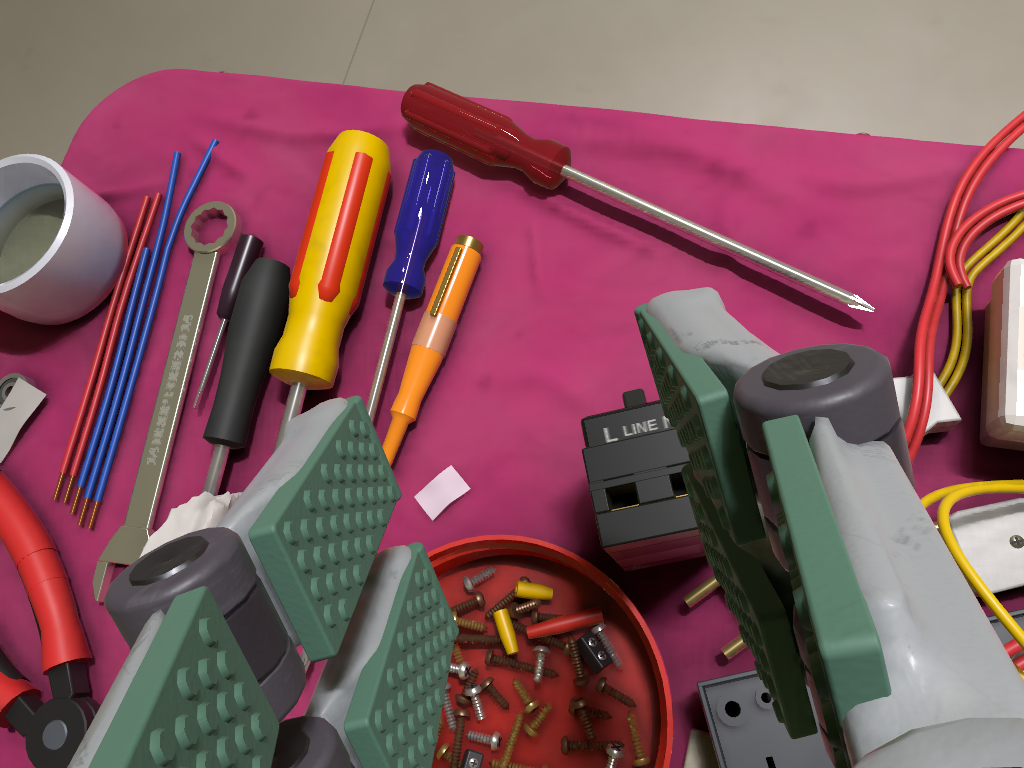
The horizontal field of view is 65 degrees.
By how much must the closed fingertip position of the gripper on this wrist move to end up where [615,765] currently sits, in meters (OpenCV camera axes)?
(0.027, 0.095, 0.122)

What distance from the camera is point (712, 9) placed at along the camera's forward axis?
2.264ft

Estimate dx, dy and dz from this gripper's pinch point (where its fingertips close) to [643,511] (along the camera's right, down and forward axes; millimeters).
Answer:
(29, 10, 81)

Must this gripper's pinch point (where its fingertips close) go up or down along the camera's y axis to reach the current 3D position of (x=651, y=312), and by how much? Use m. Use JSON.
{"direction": "up", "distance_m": 0.034}

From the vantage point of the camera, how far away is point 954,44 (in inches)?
24.86

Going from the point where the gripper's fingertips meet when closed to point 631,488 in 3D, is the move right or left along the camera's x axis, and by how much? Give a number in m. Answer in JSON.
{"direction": "right", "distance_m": 0.028}

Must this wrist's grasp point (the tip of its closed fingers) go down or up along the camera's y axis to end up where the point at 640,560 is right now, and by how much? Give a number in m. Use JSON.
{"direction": "down", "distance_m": 0.032}

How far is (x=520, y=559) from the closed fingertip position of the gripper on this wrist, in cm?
15.6

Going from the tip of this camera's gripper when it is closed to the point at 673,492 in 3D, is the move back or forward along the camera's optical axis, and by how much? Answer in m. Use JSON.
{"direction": "forward", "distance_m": 0.081}

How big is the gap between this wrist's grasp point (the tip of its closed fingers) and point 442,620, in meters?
0.03

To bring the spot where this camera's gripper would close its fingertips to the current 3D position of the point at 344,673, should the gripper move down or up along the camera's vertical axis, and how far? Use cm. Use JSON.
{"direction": "down", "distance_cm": 1.9}

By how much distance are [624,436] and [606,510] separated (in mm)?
28

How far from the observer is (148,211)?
1.202ft

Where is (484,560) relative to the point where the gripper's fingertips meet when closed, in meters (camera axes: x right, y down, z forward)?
(-0.014, 0.039, 0.154)

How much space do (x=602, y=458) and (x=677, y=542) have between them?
33mm

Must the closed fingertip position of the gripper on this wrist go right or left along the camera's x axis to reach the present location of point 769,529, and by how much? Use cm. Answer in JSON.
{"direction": "right", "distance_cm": 2.4}

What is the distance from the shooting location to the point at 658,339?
0.11m

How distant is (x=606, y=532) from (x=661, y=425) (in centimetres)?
3.8

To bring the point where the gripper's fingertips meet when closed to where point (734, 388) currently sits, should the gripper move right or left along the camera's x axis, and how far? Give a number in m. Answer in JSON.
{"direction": "right", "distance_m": 0.020}

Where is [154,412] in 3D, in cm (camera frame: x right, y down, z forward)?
(-14.5, 1.2, 32.8)
